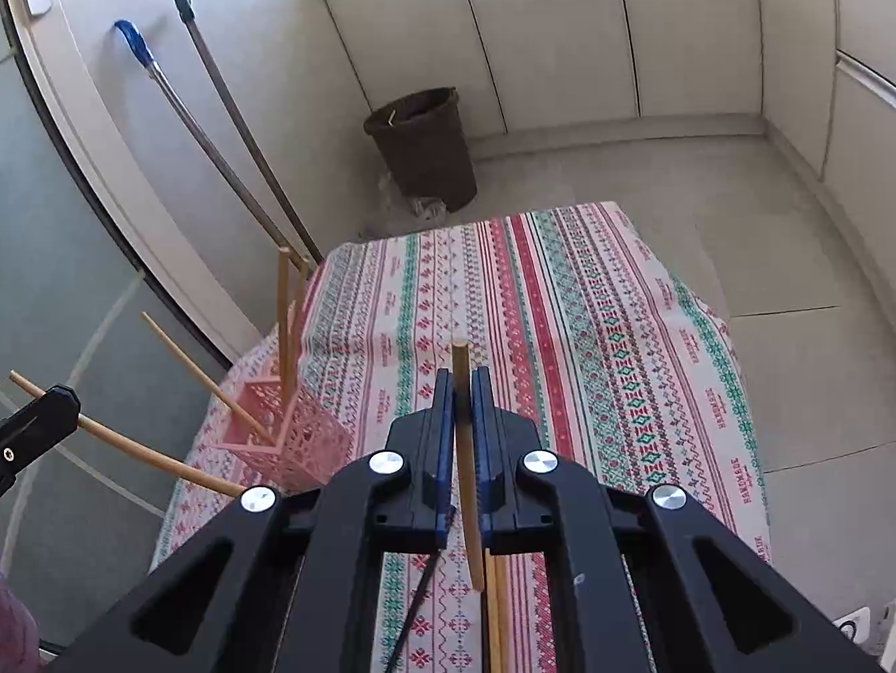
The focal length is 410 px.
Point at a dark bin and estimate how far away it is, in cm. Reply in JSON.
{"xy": [416, 131], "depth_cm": 94.0}
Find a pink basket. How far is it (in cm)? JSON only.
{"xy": [312, 448], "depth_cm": 32.3}
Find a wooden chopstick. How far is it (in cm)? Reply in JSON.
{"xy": [219, 484], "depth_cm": 16.5}
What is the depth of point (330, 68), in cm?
101.7
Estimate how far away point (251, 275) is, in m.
0.717
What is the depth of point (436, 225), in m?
1.031
